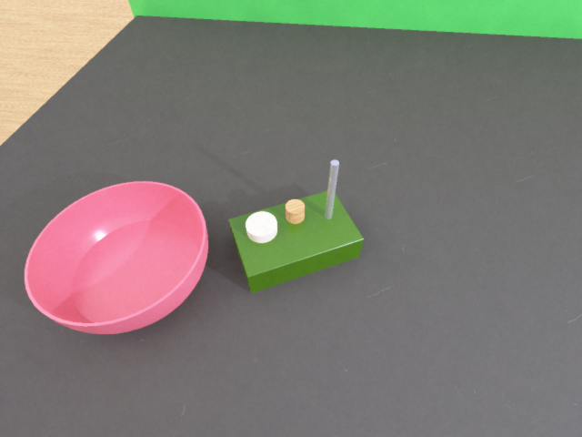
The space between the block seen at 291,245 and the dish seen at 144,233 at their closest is 2 cm.
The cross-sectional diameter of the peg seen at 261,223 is 3 cm.
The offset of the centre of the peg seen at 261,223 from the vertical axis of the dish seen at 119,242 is 11 cm.
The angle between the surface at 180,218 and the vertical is 30 degrees.
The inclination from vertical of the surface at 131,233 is 90 degrees.
